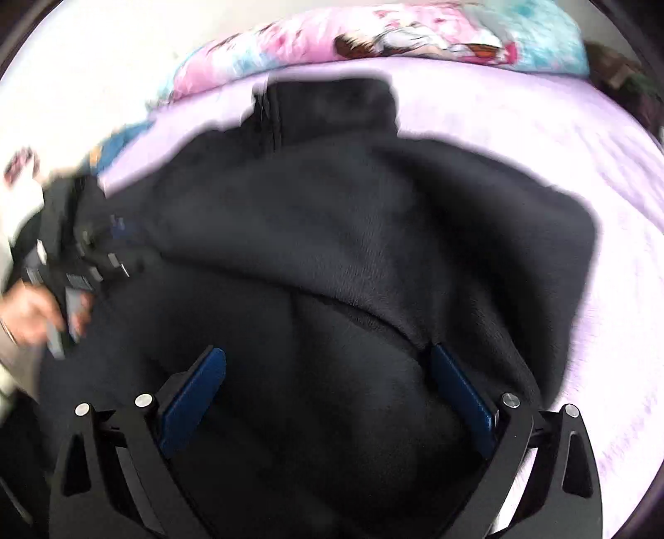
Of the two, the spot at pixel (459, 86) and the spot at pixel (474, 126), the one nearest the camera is the spot at pixel (474, 126).
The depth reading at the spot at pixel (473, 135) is 10.9 inches.
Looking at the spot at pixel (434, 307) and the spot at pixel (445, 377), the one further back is the spot at pixel (434, 307).
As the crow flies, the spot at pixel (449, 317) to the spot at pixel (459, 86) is 22.7 inches.
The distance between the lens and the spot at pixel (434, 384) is 4.0 inches.
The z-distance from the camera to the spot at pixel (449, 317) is 4.4 inches.
